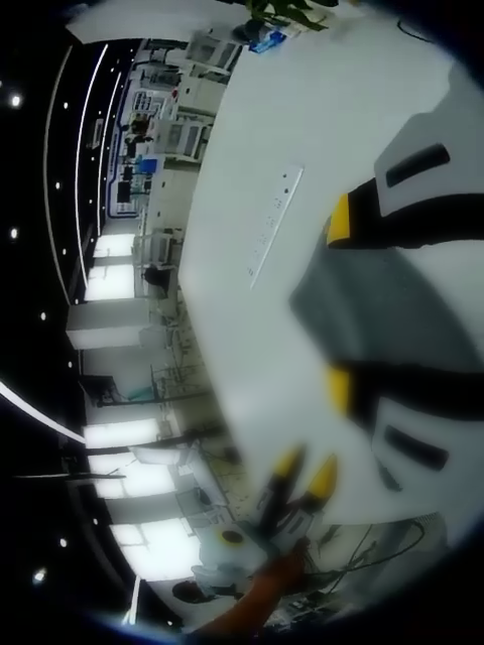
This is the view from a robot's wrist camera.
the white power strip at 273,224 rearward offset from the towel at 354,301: 13.8 cm
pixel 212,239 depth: 67.0 cm
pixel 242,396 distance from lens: 56.0 cm
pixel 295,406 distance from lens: 36.9 cm
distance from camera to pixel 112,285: 527.5 cm
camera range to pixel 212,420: 287.3 cm
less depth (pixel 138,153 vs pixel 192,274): Pixel 192,274
